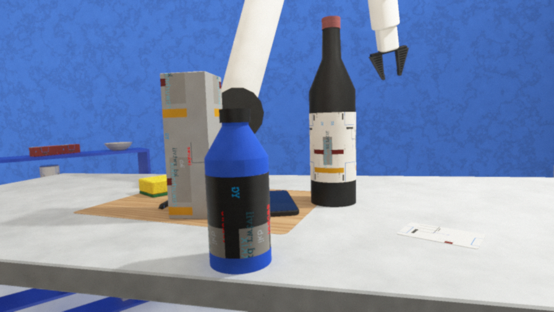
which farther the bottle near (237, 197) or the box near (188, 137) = box
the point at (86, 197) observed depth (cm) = 67.4
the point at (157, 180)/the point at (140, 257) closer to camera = point at (140, 257)
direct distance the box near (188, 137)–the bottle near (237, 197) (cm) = 20.9
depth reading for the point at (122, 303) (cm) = 171.4
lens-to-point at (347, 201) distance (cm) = 54.0
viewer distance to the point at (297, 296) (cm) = 28.8
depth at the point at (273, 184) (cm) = 75.2
